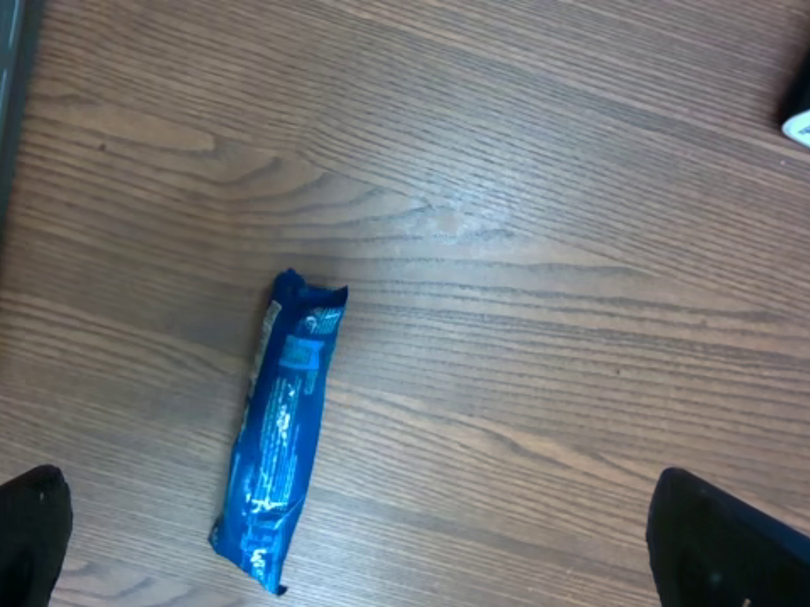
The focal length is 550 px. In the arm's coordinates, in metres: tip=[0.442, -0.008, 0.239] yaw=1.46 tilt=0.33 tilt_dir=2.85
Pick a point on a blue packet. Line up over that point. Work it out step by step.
Blue packet: pixel (306, 309)
Spot straight below the gripper: (325, 318)
Gap right in the picture ≈ -0.011 m
Gap up in the picture ≈ 0.005 m
Picture right, in the arm's axes = (cos(yaw), sin(yaw)) = (cos(1.46), sin(1.46)) = (0.111, 0.994)
Picture up, in the arm's axes = (-sin(yaw), cos(yaw)) = (-0.994, 0.111)
Move = gap right × picture right + gap up × picture up = -0.011 × (0.111, 0.994) + 0.005 × (-0.994, 0.111) = (-0.006, -0.010) m
Goal = tip + move = (0.442, -0.008) + (-0.006, -0.010) = (0.436, -0.018) m
Distance to move = √((-0.006)² + (-0.010)²) = 0.012 m
Lined up before the move (within 0.02 m)? 0.012 < 0.02, so yes
